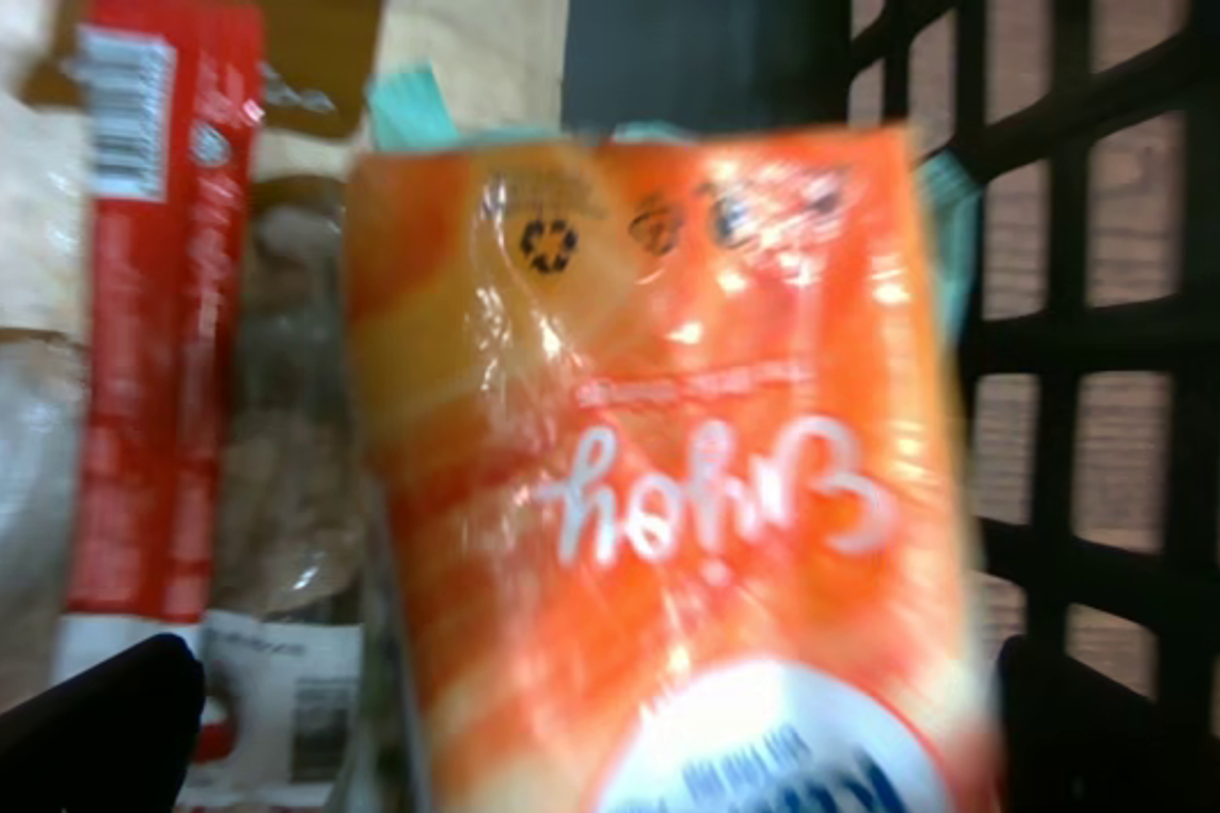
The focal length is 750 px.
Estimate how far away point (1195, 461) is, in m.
0.10
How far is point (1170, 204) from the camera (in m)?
0.10
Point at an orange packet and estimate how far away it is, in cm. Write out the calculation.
Pixel: (653, 374)
Edges: (390, 509), (956, 468)
Size in pixels = sqrt((956 - 390)^2 + (509 - 468)^2) = 567 px
Real size ≈ 5.1 cm
Distance from the camera = focal length * real size / size in pixels = 750 * 5.1 / 567 = 6.7 cm
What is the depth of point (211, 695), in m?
0.15
